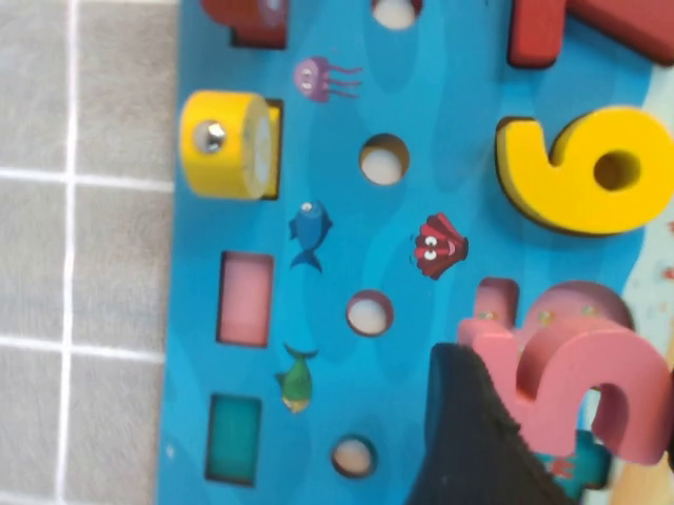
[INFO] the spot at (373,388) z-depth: 16.4 centimeters
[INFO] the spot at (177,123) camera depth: 16.6 centimeters
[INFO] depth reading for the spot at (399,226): 15.7 centimeters
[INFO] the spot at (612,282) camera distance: 15.3 centimeters
